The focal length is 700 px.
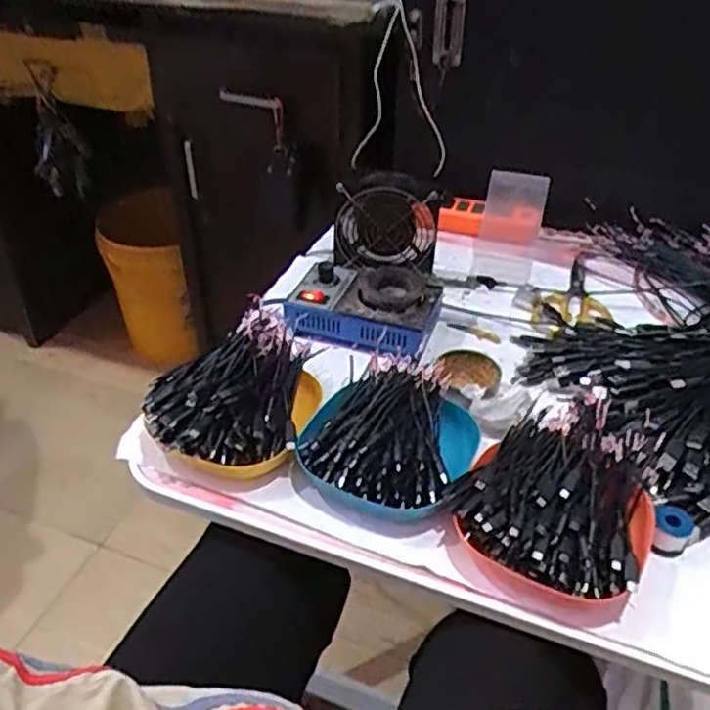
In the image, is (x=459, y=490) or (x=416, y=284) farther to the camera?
(x=416, y=284)

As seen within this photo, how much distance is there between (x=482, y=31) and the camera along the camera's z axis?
0.839 metres

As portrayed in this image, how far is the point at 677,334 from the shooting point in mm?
705

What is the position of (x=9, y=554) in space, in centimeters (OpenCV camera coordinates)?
(-55.9, 32.2, 113.1)

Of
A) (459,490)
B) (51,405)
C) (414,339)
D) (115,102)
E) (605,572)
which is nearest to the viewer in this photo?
(605,572)

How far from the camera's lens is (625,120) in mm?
856

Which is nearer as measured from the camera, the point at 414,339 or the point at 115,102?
the point at 414,339

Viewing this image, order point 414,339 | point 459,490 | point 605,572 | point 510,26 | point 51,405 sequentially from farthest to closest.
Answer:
point 51,405 > point 510,26 > point 414,339 > point 459,490 > point 605,572

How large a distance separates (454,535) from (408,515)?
0.038 m

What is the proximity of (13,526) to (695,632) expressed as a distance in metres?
1.059

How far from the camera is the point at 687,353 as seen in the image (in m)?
0.673

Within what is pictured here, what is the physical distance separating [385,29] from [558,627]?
0.696m

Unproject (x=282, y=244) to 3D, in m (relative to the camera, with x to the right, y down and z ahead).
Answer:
(-0.142, -0.214, 1.360)

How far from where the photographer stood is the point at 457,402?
64.2 centimetres

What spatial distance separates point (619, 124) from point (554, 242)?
15.9 cm

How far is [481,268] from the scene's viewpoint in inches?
34.31

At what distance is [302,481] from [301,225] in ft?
2.122

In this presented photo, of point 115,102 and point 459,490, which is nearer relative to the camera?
point 459,490

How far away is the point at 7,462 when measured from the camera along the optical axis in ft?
4.210

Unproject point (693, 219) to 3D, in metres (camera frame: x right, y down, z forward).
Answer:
(0.420, -0.168, 0.868)

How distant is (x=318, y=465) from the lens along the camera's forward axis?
0.565m

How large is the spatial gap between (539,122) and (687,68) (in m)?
0.173

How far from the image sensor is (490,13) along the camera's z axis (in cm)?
82.4
